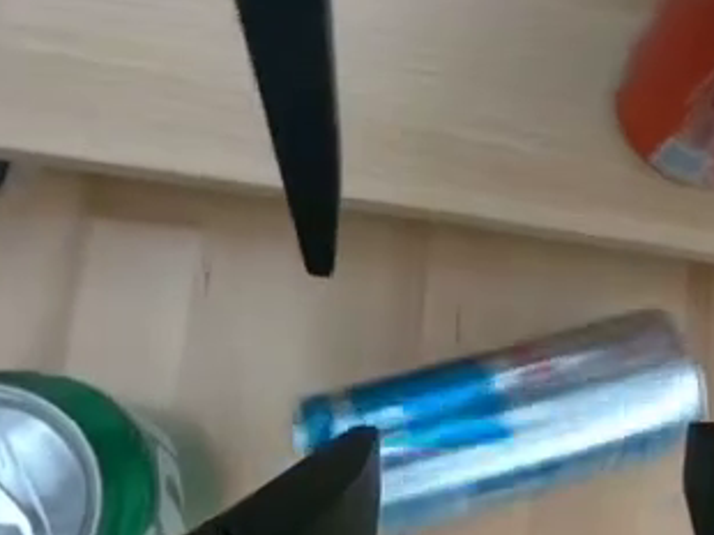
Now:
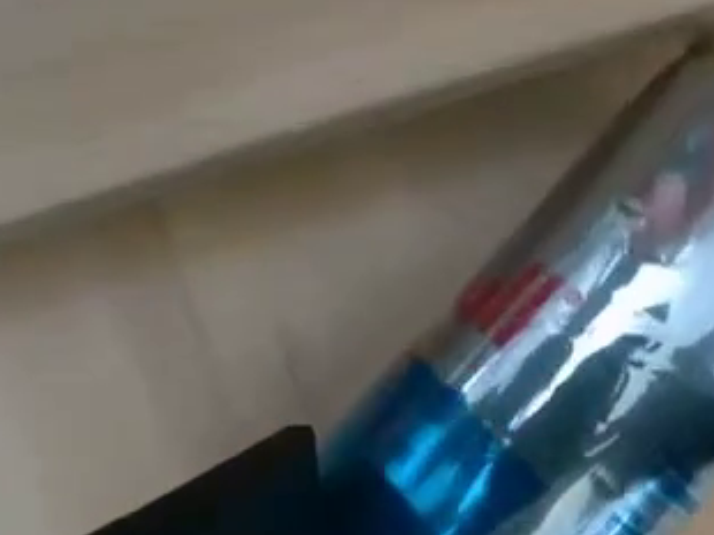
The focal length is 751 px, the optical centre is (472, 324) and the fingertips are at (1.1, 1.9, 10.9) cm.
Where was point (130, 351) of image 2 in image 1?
[386, 288]
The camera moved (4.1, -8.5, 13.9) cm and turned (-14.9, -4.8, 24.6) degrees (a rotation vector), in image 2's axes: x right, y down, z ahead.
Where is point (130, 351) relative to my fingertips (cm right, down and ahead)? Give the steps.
Match in image 1: (386, 288)
Lens distortion: small
Corrected for the turn = (386, 288) rotated by (14.9, 4.8, -24.6) degrees = (396, 120)
Disparity in x = 396 - 130 = 266 px
Pixels from centre = 396 - 472 = -76 px
Depth = (focal length * move right - pixels from centre * move ahead) / disparity = (751 * 4.1 - (-76) * 13.9) / 266 = (3079.1 - (-1056.4)) / 266 = 4135.5 / 266 = 15.5 cm
Right of the camera = (x - centre x) * depth / focal length = (130 - 472) * 15.5 / 751 = -7.1 cm
Down from the camera = (y - centre y) * depth / focal length = (351 - 324) * 15.5 / 751 = 0.6 cm
Offset = (right, down, depth) - fingertips = (-7.1, 0.6, 15.5) - (1.1, 1.9, 10.9) = (-8.2, -1.3, 4.6) cm
Would the fingertips close on that exact spot? no
